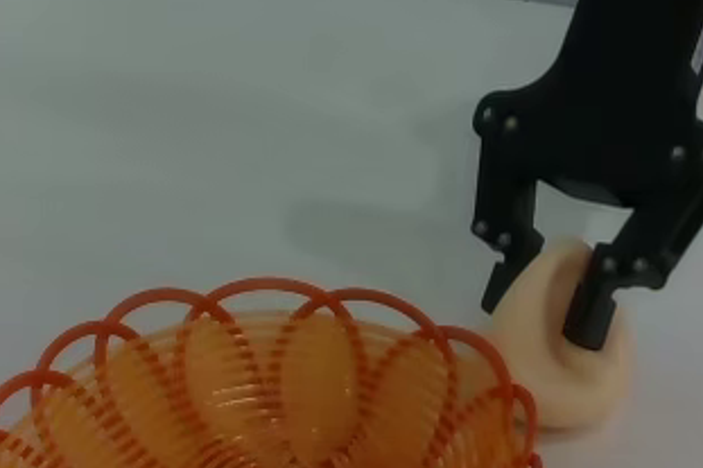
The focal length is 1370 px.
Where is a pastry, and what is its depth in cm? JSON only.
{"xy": [579, 374], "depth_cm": 45.7}
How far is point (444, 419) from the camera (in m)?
0.398
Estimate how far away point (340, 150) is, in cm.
67.5
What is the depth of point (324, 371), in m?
0.419
